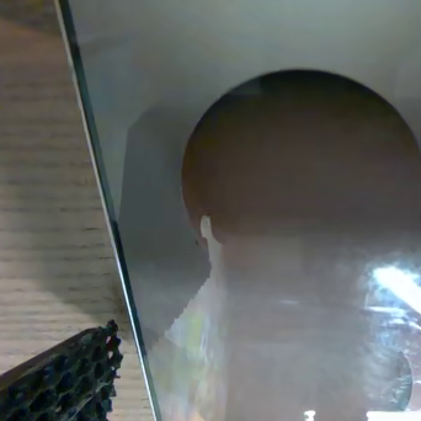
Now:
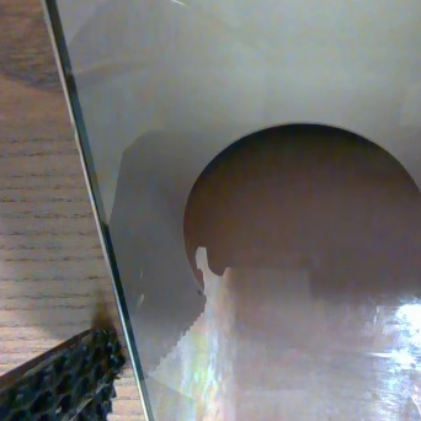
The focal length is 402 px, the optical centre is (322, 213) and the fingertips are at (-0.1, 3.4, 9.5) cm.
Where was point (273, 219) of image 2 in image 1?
[272, 171]
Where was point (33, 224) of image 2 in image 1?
[31, 174]
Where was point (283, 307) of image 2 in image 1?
[280, 261]
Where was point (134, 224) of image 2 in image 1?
[133, 175]
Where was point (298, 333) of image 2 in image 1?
[294, 287]
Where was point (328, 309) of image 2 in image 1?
[323, 263]
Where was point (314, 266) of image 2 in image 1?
[312, 219]
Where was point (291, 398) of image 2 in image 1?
[286, 352]
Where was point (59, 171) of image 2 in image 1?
[56, 118]
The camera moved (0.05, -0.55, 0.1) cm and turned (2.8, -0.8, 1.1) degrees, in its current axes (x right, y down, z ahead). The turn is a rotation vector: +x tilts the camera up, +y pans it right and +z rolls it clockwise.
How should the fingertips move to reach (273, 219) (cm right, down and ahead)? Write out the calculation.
Match in image 1: (272, 171)
Lens distortion: small
Without the rotation = (272, 171) rotated by (-2.8, 0.8, -1.1) degrees = (277, 192)
Shift in y = 192 − 219 = -27 px
Pixels from centre = 192 − 213 = -21 px
Depth = (focal length × move down − pixels from centre × move ahead) / shift = (402 × (-0.55) − (-21) × 0.1) / (-27) = (-221.1 − (-2.1)) / (-27) = -219 / (-27) = 8.1 cm
Right of the camera = (x − centre x) × depth / focal length = (273 − 322) × 8.1 / 402 = -1.0 cm
Down from the camera = (y − centre y) × depth / focal length = (219 − 213) × 8.1 / 402 = 0.1 cm
Offset = (right, down, depth) − fingertips = (-1.0, 0.1, 8.1) − (-0.1, 3.4, 9.5) = (-0.9, -3.3, -1.4) cm
Is that point where the fingertips would close? no
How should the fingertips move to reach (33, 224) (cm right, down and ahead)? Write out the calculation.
Match in image 1: (31, 174)
Lens distortion: small
Without the rotation = (31, 174) rotated by (-2.8, 0.8, -1.1) degrees = (40, 199)
Shift in y = 199 − 224 = -25 px
Pixels from centre = 199 − 213 = -14 px
Depth = (focal length × move down − pixels from centre × move ahead) / shift = (402 × (-0.55) − (-14) × 0.1) / (-25) = (-221.1 − (-1.4)) / (-25) = -219.7 / (-25) = 8.8 cm
Right of the camera = (x − centre x) × depth / focal length = (33 − 322) × 8.8 / 402 = -6.3 cm
Down from the camera = (y − centre y) × depth / focal length = (224 − 213) × 8.8 / 402 = 0.2 cm
Offset = (right, down, depth) − fingertips = (-6.3, 0.2, 8.8) − (-0.1, 3.4, 9.5) = (-6.2, -3.2, -0.7) cm
Is that point where the fingertips would close? no
